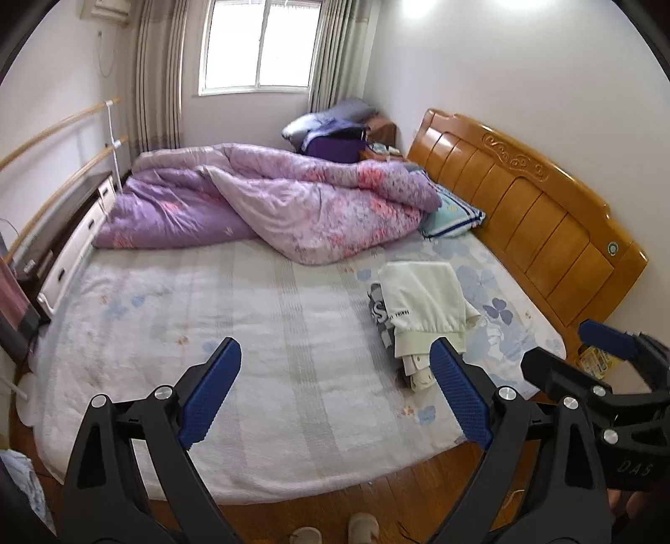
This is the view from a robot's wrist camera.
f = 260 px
The distance from the camera to the spot at (439, 304) comes out to 29in.
The depth of the spot at (357, 380) is 25in.
The spot at (413, 189) appears at a camera distance of 42in.
The distance from the spot at (292, 470) to the spot at (357, 380) is 12in.
